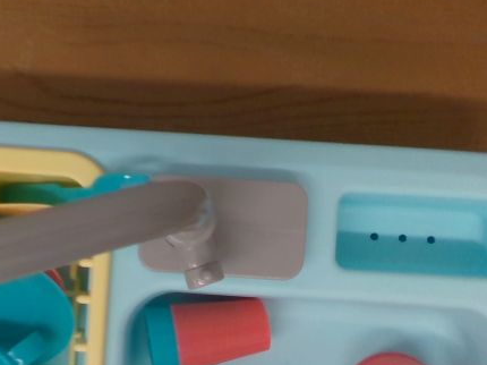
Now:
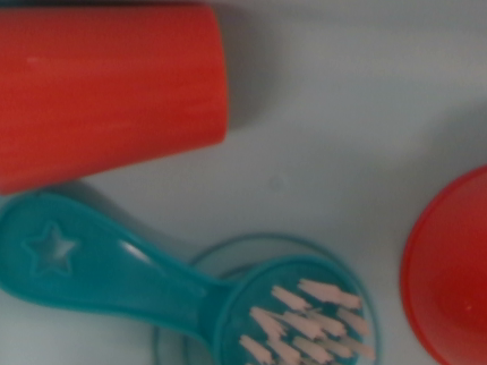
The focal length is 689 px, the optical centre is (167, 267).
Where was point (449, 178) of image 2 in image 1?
[360, 359]
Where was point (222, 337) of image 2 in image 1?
out of view
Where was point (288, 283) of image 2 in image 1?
out of view
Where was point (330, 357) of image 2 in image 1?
out of view
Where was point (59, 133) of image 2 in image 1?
[207, 354]
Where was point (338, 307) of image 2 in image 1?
out of view
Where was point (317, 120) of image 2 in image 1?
[304, 335]
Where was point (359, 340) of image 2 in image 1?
out of view
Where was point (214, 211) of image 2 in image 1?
out of view
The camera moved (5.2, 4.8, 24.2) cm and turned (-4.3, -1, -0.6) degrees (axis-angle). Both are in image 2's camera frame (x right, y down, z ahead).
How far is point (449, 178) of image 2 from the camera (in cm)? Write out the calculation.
Same point in image 1: (360, 359)
Lens distortion: small
Without the rotation = (360, 359) rotated by (4.3, 1, 0.6) degrees = (371, 309)
Disparity in y = 309 - 178 = 131 px
Pixels from centre = 309 - 267 = 42 px
Depth = (focal length * move down - pixels from centre * move ahead) / disparity = (689 * 4.8 - 42 * 24.2) / 131 = (3307.2 - 1016.4) / 131 = 2290.8 / 131 = 17.5 cm
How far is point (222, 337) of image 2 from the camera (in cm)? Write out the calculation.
Same point in image 1: out of view, so can't triangulate
Depth ≈ 16.2 cm
